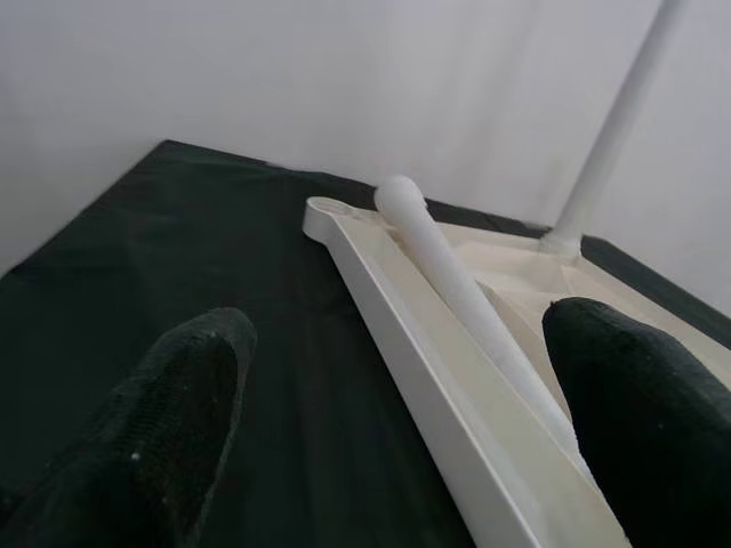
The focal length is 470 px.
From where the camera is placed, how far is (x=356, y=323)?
1.223ft

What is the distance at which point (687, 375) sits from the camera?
0.220ft

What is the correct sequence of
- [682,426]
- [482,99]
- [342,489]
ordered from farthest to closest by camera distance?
[482,99], [342,489], [682,426]

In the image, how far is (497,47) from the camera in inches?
27.28

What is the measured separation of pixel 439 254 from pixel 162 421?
0.333 metres

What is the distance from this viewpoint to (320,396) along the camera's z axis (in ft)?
0.954

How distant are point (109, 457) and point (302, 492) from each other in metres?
0.187

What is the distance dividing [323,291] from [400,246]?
8.2 cm

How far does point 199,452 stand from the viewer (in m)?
0.073

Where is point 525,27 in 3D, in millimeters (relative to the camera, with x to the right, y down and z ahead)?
(229, -371, 687)

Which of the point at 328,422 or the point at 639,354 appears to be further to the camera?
the point at 328,422

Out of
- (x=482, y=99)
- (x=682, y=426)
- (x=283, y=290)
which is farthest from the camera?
(x=482, y=99)

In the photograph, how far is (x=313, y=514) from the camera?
0.713 feet

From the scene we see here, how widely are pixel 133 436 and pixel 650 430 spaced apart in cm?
7.2

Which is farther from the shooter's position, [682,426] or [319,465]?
[319,465]

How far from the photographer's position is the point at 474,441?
0.743 ft

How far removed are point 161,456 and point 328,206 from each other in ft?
1.391

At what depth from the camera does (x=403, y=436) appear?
27.3 centimetres

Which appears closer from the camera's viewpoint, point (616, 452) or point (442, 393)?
point (616, 452)

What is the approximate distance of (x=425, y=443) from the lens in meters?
0.270

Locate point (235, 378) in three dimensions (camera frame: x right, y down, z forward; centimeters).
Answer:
(-2.6, 2.0, 9.0)

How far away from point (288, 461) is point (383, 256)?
0.222m

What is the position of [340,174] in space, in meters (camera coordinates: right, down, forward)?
(-0.048, -0.162, 0.734)
